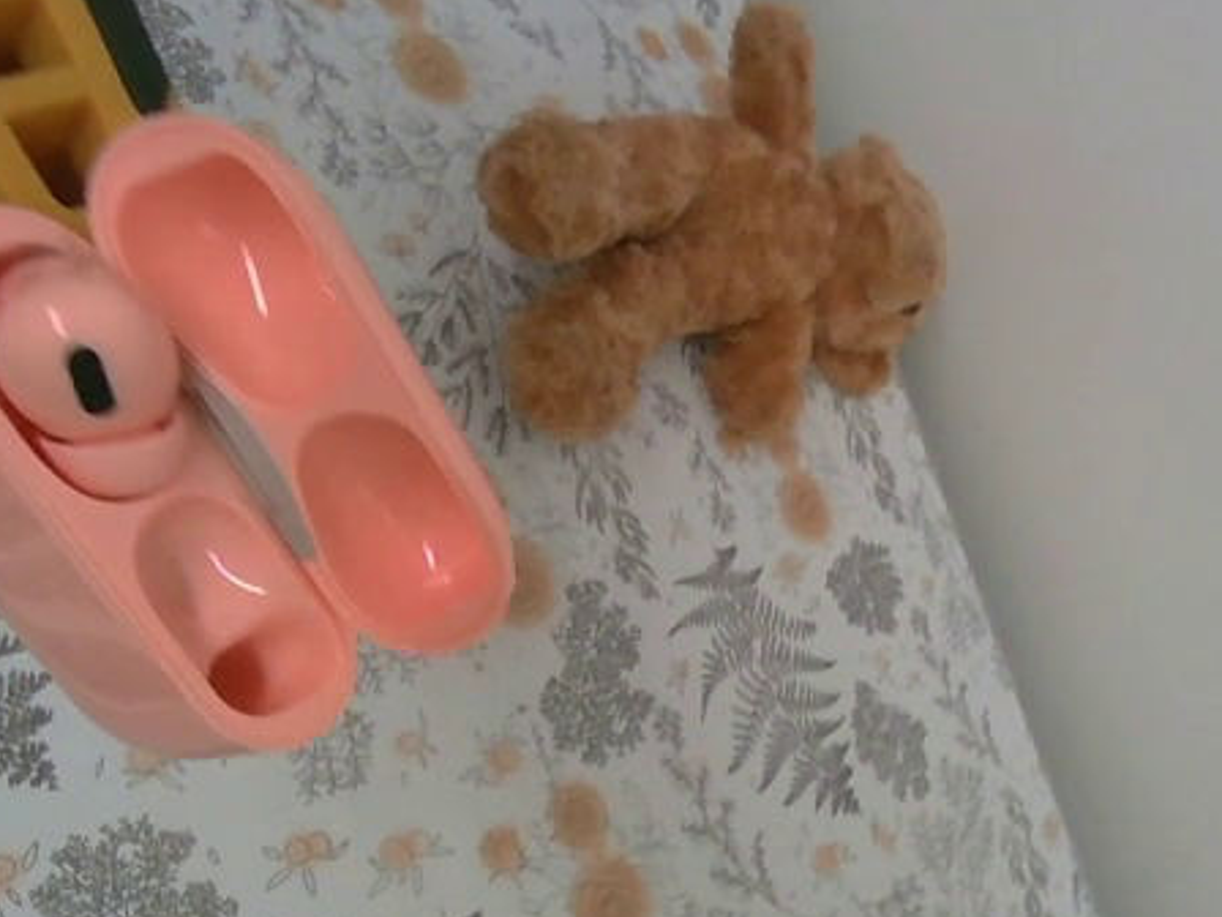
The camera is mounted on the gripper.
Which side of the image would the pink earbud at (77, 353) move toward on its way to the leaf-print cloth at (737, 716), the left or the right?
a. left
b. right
b. right
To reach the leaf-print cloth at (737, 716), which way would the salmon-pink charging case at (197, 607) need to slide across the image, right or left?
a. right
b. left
a. right
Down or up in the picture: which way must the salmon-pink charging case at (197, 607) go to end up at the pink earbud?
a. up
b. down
a. up
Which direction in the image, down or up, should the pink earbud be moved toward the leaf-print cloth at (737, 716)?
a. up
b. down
b. down
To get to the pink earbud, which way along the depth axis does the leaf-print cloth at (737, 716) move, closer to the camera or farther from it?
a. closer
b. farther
a. closer
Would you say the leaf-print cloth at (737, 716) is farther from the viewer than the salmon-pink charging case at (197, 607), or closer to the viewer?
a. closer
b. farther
b. farther
